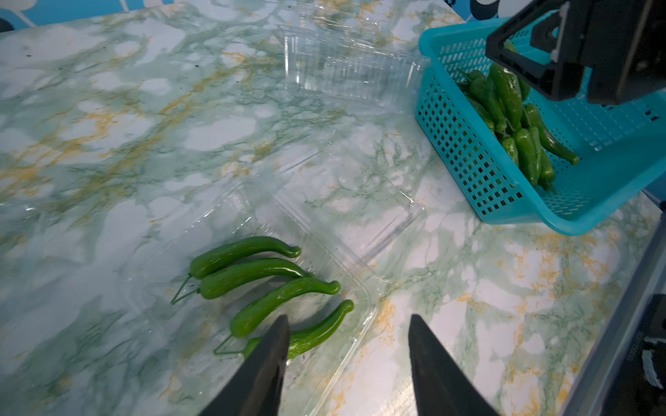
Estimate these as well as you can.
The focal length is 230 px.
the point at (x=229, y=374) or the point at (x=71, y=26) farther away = the point at (x=71, y=26)
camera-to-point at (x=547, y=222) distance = 21.7 centimeters
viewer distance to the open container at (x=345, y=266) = 26.0 centimeters
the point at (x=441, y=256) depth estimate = 28.5 centimeters
